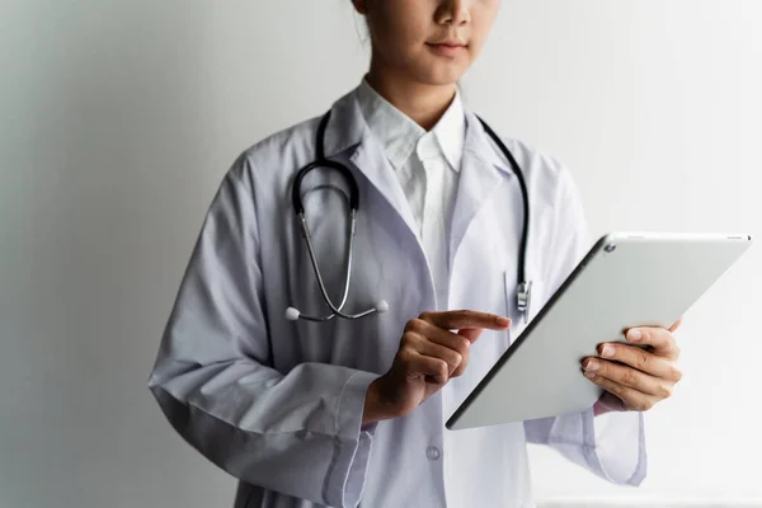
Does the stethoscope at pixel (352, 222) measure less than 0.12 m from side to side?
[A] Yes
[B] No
B
